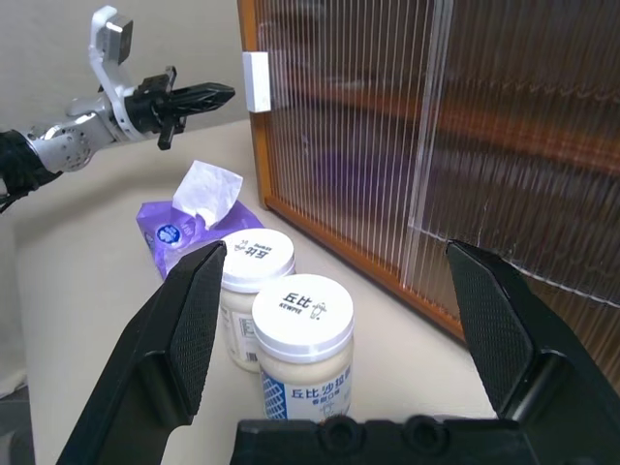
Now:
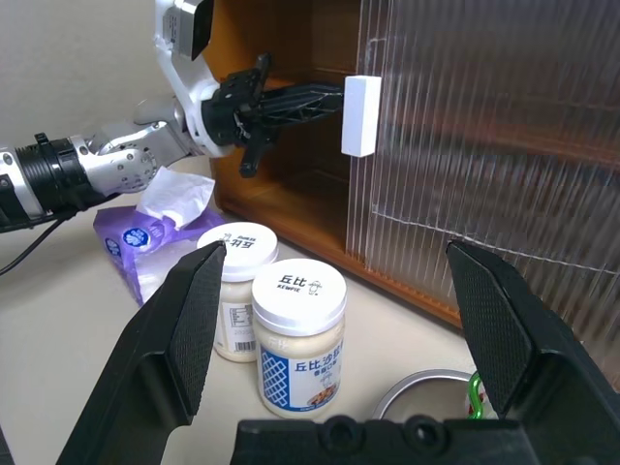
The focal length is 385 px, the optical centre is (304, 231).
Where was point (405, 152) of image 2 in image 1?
[445, 161]
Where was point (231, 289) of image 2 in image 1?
[237, 298]
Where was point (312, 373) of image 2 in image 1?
[310, 401]
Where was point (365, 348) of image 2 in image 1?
[386, 373]
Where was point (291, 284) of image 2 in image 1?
[294, 303]
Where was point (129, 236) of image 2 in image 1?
[162, 233]
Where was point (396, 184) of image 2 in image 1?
[434, 196]
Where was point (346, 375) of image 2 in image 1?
[359, 402]
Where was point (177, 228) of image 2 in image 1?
[207, 227]
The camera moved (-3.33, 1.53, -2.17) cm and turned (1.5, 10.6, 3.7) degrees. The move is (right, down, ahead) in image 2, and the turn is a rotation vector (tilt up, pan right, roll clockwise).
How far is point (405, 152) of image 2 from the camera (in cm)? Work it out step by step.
In image 1: (445, 161)
Lens distortion: small
Without the rotation = (445, 161) rotated by (-1.5, -10.6, -3.7) degrees = (364, 168)
Parallax in x = 364 − 405 = -41 px
Pixels from centre = 364 − 304 = 60 px
Depth = (focal length × move right − pixels from centre × move ahead) / parallax = (385 × (-3.33) − 60 × (-2.17)) / (-41) = (-1282.05 − (-130.2)) / (-41) = -1151.85 / (-41) = 28.1 cm
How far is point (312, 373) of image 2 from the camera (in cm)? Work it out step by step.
In image 1: (310, 401)
Lens distortion: small
Without the rotation = (310, 401) rotated by (-1.5, -10.6, -3.7) degrees = (249, 417)
Parallax in x = 249 − 312 = -63 px
Pixels from centre = 249 − 304 = -55 px
Depth = (focal length × move right − pixels from centre × move ahead) / parallax = (385 × (-3.33) − (-55) × (-2.17)) / (-63) = (-1282.05 − 119.35) / (-63) = -1401.4 / (-63) = 22.2 cm
